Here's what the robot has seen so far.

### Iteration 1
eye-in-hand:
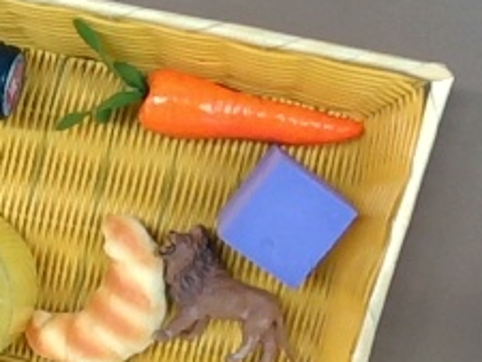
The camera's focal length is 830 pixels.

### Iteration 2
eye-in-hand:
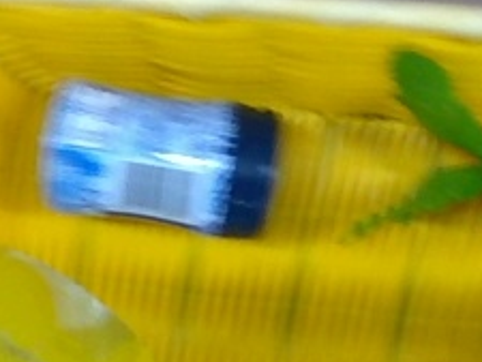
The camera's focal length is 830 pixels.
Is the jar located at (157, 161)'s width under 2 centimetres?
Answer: nope
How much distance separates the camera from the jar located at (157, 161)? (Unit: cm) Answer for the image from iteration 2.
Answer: 28.2
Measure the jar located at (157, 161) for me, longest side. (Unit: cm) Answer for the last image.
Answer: 8.1
